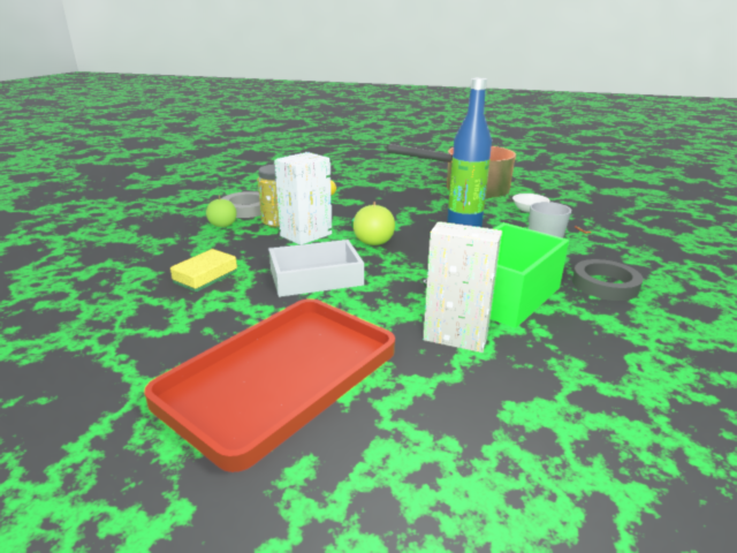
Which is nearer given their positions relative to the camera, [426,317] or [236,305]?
[426,317]

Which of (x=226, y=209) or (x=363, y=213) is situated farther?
(x=226, y=209)

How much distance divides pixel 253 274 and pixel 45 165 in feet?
3.415

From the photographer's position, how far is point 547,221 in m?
0.881

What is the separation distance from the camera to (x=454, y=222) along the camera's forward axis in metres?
1.088

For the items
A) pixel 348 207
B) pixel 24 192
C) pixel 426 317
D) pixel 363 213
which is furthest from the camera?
pixel 24 192

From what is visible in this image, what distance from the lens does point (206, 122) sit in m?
2.133

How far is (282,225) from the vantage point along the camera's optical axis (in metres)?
1.037

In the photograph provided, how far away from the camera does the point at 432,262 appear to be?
0.663 m

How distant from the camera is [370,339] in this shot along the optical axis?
718 mm

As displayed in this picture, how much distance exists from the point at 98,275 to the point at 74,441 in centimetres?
41.7

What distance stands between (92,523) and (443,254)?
1.539 ft

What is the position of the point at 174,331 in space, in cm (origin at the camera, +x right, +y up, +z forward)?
(-28.1, -7.9, 73.7)

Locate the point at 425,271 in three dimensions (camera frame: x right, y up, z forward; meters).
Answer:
(0.102, 0.009, 0.916)

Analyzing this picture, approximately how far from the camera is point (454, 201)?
1070 mm

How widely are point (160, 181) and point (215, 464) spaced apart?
41.78 inches

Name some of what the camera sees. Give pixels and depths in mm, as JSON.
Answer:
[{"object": "tray", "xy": [267, 381], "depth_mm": 633}, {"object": "box", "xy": [303, 197], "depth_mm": 979}, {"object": "sponge", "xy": [204, 270], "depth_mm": 847}]

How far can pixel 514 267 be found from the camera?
0.900 m
